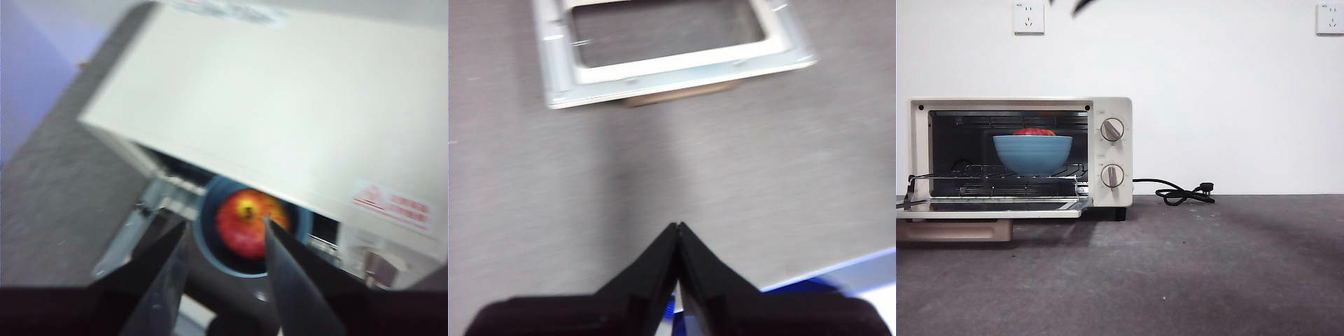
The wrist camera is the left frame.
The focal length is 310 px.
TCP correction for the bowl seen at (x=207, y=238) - 2.2 centimetres left and 10.9 centimetres down
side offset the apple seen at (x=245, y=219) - 1.6 centimetres right
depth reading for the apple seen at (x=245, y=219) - 30.5 centimetres
